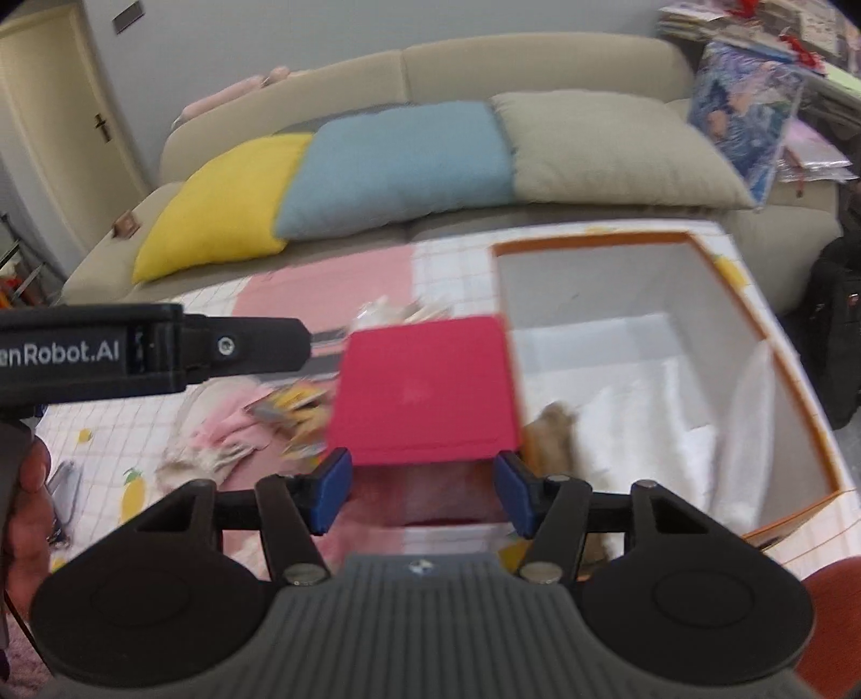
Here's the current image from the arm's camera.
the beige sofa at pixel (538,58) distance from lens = 94.7 centimeters
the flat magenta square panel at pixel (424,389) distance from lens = 26.2 centimeters
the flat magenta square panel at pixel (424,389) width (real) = 12.0 centimeters
